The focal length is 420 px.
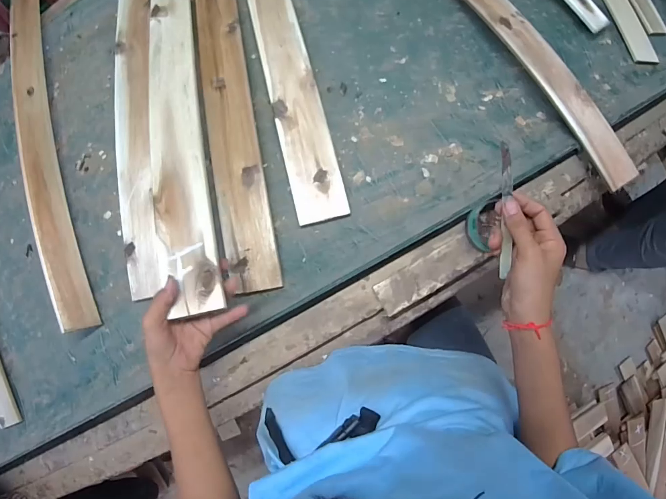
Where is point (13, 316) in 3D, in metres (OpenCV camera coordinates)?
(-0.597, 0.117, 0.601)

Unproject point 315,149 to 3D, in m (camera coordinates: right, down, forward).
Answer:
(-0.024, -0.139, 0.567)

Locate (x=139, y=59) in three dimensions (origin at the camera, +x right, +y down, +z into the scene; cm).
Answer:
(-32.8, -33.6, 60.8)

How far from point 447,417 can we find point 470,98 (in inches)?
18.24

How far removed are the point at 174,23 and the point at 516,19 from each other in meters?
0.545

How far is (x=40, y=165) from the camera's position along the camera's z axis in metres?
0.553

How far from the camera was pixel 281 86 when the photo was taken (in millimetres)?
586

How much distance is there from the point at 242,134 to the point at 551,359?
1.583 ft

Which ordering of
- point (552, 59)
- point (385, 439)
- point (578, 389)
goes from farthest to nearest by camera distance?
point (578, 389) > point (552, 59) > point (385, 439)

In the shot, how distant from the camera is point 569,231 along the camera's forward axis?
1268mm

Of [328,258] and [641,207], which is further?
[641,207]

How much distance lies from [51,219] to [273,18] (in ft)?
1.588

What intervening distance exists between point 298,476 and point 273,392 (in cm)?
21.2

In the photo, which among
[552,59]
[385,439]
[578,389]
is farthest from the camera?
[578,389]

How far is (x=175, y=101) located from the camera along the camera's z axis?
49.8cm

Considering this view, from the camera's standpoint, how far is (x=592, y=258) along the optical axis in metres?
1.311

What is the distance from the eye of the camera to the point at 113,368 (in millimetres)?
561

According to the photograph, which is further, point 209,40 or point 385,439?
point 209,40

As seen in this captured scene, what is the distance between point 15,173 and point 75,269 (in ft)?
1.004

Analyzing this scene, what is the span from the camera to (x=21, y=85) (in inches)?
22.03

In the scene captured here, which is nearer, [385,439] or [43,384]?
[385,439]

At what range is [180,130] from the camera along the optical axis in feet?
1.594

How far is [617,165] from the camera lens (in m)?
0.504
